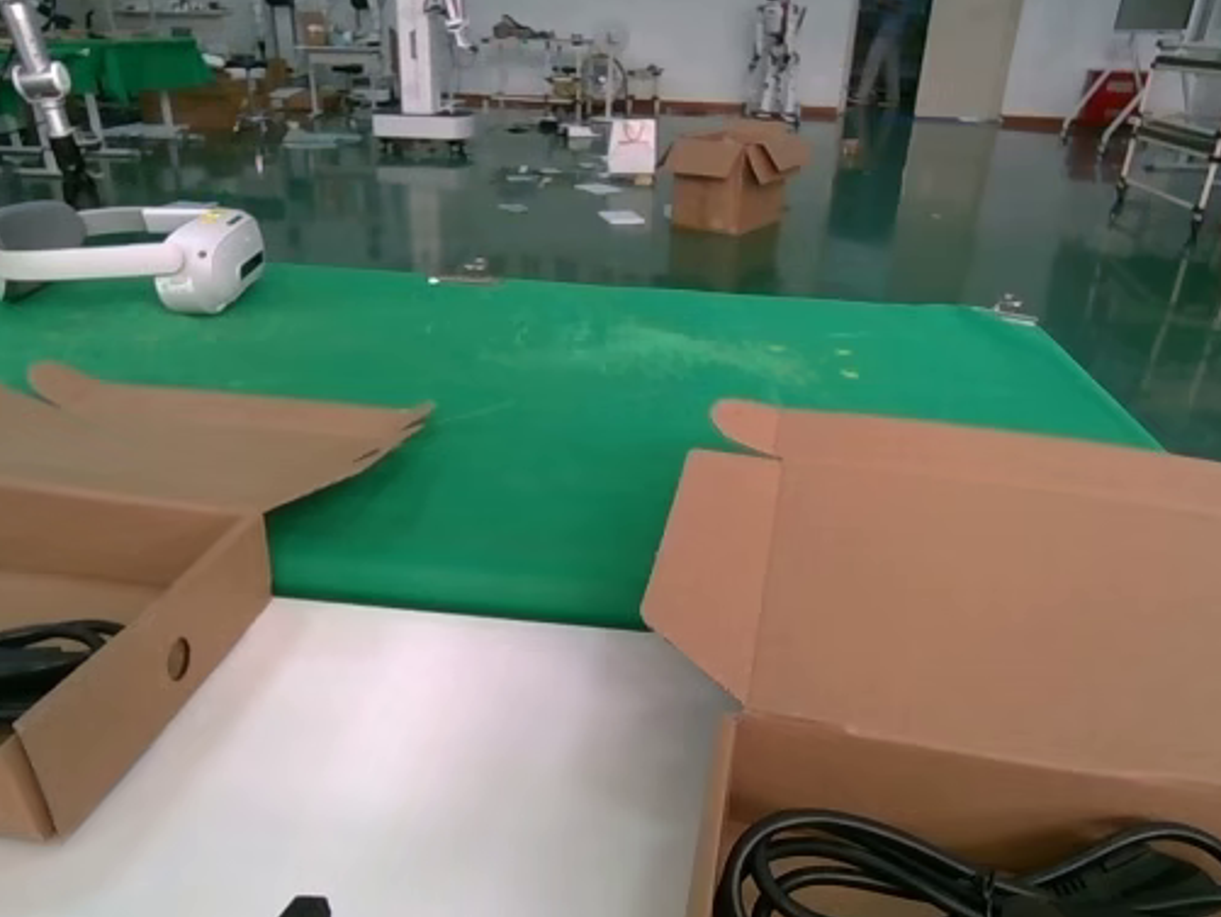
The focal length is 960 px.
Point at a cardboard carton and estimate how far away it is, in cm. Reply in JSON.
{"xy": [733, 171], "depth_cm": 347.3}
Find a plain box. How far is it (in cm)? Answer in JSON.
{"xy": [1013, 645], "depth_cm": 37.1}
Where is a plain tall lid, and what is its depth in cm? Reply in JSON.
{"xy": [234, 451], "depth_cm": 58.3}
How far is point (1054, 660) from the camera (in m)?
0.365
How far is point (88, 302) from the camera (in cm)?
85.4
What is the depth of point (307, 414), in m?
0.655
